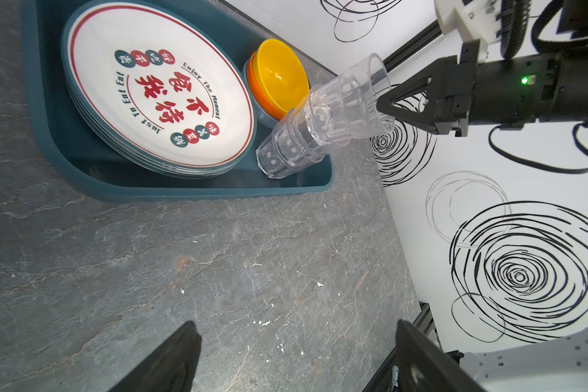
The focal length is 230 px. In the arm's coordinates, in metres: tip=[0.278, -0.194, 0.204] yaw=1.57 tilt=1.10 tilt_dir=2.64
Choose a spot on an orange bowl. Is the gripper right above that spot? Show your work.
Orange bowl: at (272, 111)
Spot straight below the gripper: (158, 322)
Error right in the image: about 0.081 m
Error up in the image: about 0.276 m
Image right, in the arm's axes = (cos(yaw), sin(yaw)) = (cos(1.57), sin(1.57)) = (0.001, 1.000)
Image up, in the arm's axes = (-sin(yaw), cos(yaw)) = (-1.000, 0.001)
Move = error right * image right + error up * image up = 0.081 * (0.001, 1.000) + 0.276 * (-1.000, 0.001) = (-0.276, 0.081) m
New position = tip + move = (0.278, -0.194) + (-0.276, 0.081) = (0.002, -0.113) m
Distance to move = sqrt((-0.276)^2 + 0.081^2) = 0.288 m
Lined up (within 0.02 m)? 0.288 >= 0.02, so no
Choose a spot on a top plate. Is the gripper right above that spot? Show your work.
Top plate: at (158, 82)
Spot straight below the gripper: (158, 322)
Error right in the image: about -0.064 m
Error up in the image: about 0.239 m
Image right, in the arm's axes = (cos(yaw), sin(yaw)) = (cos(1.57), sin(1.57)) = (0.001, 1.000)
Image up, in the arm's axes = (-sin(yaw), cos(yaw)) = (-1.000, 0.001)
Move = error right * image right + error up * image up = -0.064 * (0.001, 1.000) + 0.239 * (-1.000, 0.001) = (-0.239, -0.064) m
New position = tip + move = (0.278, -0.194) + (-0.239, -0.064) = (0.039, -0.258) m
Distance to move = sqrt((-0.239)^2 + (-0.064)^2) = 0.247 m
Lined up (within 0.02 m)? 0.247 >= 0.02, so no
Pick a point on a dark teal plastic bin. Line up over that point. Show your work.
Dark teal plastic bin: at (109, 172)
Spot straight below the gripper: (158, 322)
Error right in the image: about -0.076 m
Error up in the image: about 0.129 m
Image right, in the arm's axes = (cos(yaw), sin(yaw)) = (cos(1.57), sin(1.57)) = (0.001, 1.000)
Image up, in the arm's axes = (-sin(yaw), cos(yaw)) = (-1.000, 0.001)
Move = error right * image right + error up * image up = -0.076 * (0.001, 1.000) + 0.129 * (-1.000, 0.001) = (-0.129, -0.076) m
New position = tip + move = (0.278, -0.194) + (-0.129, -0.076) = (0.149, -0.270) m
Distance to move = sqrt((-0.129)^2 + (-0.076)^2) = 0.150 m
Lined up before moving (within 0.02 m)? 0.150 >= 0.02, so no
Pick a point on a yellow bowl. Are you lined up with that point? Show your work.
Yellow bowl: at (279, 71)
Spot straight below the gripper: (158, 322)
Error right in the image: about 0.088 m
Error up in the image: about 0.362 m
Image right, in the arm's axes = (cos(yaw), sin(yaw)) = (cos(1.57), sin(1.57)) = (0.001, 1.000)
Image up, in the arm's axes = (-sin(yaw), cos(yaw)) = (-1.000, 0.001)
Move = error right * image right + error up * image up = 0.088 * (0.001, 1.000) + 0.362 * (-1.000, 0.001) = (-0.362, 0.088) m
New position = tip + move = (0.278, -0.194) + (-0.362, 0.088) = (-0.084, -0.106) m
Distance to move = sqrt((-0.362)^2 + 0.088^2) = 0.373 m
Lined up (within 0.02 m)? 0.373 >= 0.02, so no
